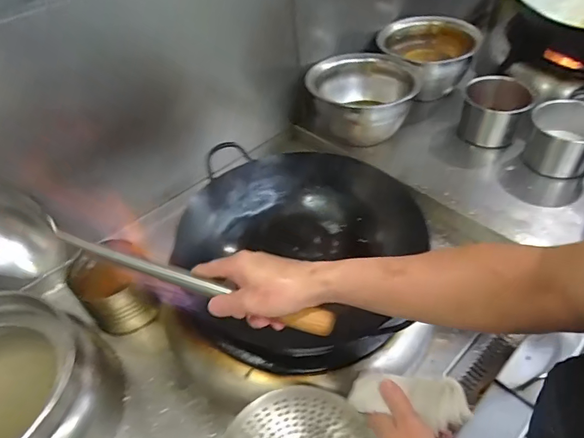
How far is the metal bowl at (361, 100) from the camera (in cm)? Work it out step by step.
Edge pixels: (304, 86), (419, 86)
Physical size ≈ 31.1 cm
Size in the image = 419 − 304 = 115 px
Focal length ≈ 410 px
Distance from the camera = focal length × physical size / size in the image = 410 × 31.1 / 115 = 110.9 cm
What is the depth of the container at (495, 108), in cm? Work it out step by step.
Edge pixels: (461, 108), (532, 108)
Physical size ≈ 19.0 cm
Size in the image = 532 − 461 = 71 px
Distance from the camera = focal length × physical size / size in the image = 410 × 19.0 / 71 = 109.7 cm
